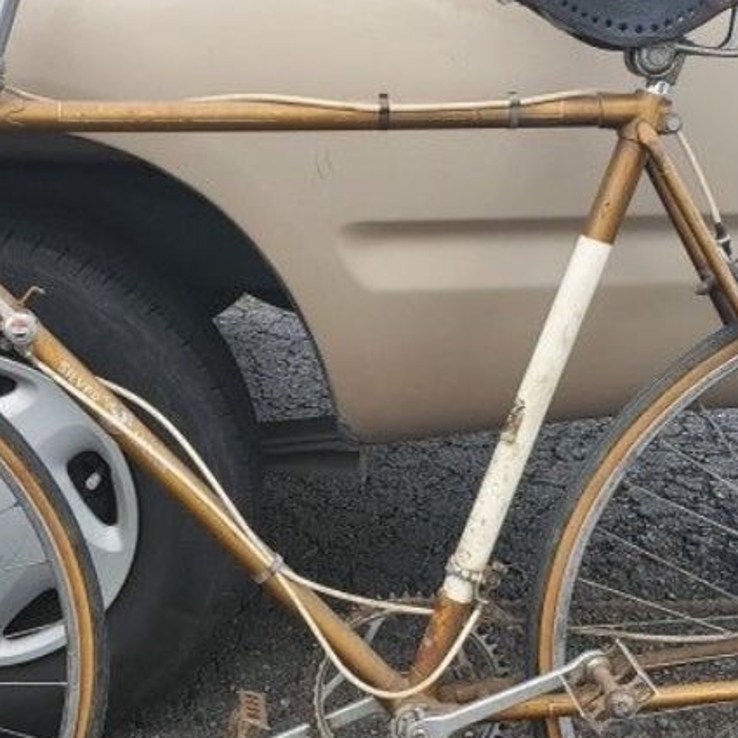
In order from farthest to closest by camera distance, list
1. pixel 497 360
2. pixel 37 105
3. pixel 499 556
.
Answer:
1. pixel 499 556
2. pixel 497 360
3. pixel 37 105

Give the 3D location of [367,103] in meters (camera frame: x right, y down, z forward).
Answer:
(0.00, -0.35, 2.22)

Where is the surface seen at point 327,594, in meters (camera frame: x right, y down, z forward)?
(-0.06, 0.32, 2.36)

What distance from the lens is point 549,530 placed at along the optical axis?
2.24 m

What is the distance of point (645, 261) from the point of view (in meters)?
2.48

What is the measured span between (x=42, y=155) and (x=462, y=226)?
0.63 meters

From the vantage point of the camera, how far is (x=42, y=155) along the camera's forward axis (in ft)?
8.16

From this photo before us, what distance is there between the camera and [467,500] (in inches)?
147

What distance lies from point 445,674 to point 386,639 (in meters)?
0.17

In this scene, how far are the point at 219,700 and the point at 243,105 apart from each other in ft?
4.06

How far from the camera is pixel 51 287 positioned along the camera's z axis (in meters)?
2.50

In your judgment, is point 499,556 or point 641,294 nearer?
point 641,294

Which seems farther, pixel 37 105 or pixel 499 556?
pixel 499 556

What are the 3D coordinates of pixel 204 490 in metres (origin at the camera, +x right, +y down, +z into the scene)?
(-0.23, 0.17, 2.28)

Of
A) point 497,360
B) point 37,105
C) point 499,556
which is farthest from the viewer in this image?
point 499,556

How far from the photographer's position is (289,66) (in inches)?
92.0

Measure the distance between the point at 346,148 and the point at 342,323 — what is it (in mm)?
266

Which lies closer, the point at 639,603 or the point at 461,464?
the point at 639,603

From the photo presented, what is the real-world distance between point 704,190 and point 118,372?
2.94ft

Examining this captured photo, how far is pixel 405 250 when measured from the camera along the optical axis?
8.04 ft

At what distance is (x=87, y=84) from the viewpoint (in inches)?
91.8

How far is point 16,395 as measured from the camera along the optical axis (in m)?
2.55

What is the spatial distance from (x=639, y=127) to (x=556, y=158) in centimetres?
26
